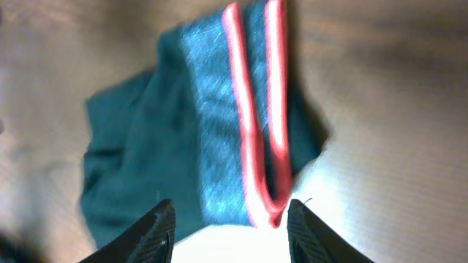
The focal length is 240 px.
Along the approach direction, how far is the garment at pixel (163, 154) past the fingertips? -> Approximately 129mm
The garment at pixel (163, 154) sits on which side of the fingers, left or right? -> Left
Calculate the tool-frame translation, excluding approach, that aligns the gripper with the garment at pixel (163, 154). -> 68mm to the left, then 47mm down
